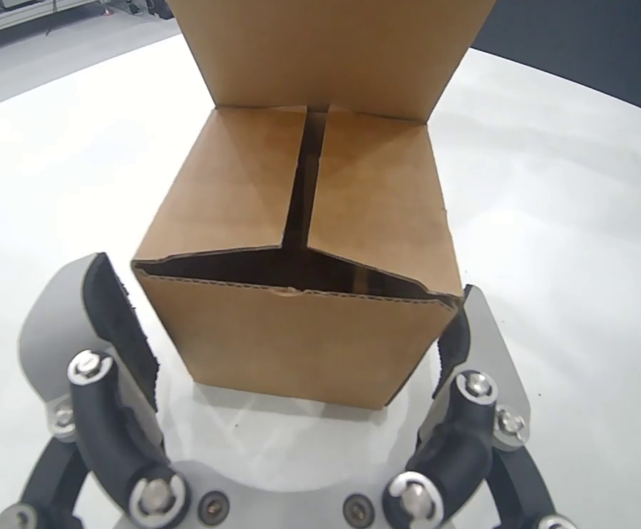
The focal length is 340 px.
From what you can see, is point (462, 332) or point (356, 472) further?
point (356, 472)

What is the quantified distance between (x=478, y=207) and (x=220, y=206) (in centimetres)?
18.7

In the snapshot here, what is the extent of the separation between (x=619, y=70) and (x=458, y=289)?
426 mm

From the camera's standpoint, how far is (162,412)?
0.440ft

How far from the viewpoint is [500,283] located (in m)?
0.190

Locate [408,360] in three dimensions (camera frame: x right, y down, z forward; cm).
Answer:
(2.7, 2.9, 10.6)

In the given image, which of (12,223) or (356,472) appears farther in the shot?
(12,223)

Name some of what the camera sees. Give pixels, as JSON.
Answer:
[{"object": "carton", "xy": [305, 261]}]

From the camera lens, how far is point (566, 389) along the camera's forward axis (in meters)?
0.154

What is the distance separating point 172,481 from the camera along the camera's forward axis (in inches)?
2.15

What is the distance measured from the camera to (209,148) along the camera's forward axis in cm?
10.9

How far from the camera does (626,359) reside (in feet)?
0.543

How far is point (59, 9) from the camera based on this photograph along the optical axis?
2203 mm

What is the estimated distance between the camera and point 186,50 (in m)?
0.369

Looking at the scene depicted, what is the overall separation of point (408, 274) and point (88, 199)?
0.223 metres

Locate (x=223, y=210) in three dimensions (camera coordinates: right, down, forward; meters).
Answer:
(-0.027, -0.015, 0.092)

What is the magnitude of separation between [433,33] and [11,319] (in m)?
0.217

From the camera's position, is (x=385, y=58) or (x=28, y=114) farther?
(x=28, y=114)
